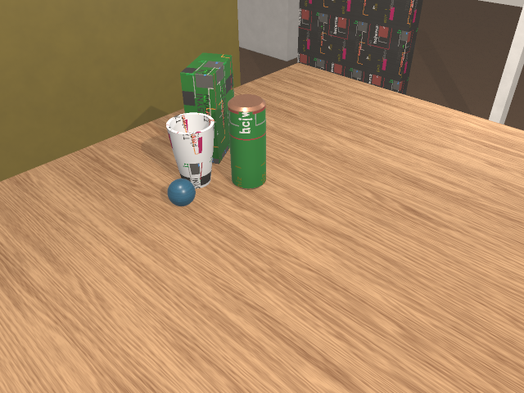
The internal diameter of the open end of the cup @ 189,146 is 59 mm.
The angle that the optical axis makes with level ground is 36 deg.
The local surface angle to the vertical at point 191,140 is 5 deg.
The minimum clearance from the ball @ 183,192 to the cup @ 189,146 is 16 mm.
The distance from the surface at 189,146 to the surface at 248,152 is 83 mm.
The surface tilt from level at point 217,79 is 90 deg.
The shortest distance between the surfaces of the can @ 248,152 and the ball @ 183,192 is 64 mm.
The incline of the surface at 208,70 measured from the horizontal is 0 deg.
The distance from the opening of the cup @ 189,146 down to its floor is 97 mm.
